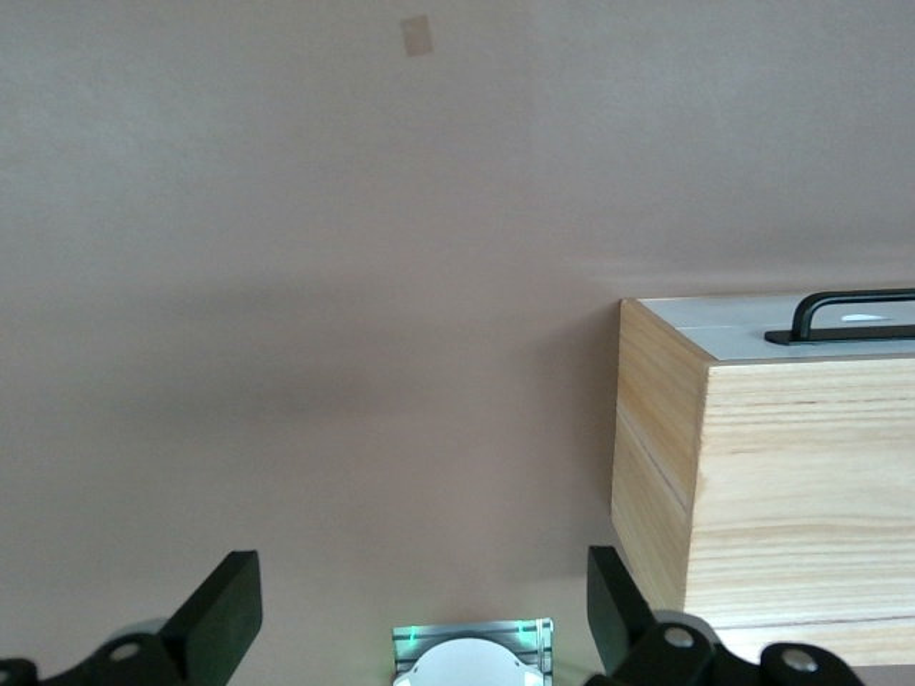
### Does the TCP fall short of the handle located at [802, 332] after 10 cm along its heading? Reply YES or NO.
YES

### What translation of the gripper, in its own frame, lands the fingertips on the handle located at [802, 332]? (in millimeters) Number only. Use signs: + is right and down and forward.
[+263, -53, +250]

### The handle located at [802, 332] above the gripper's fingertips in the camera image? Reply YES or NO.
YES

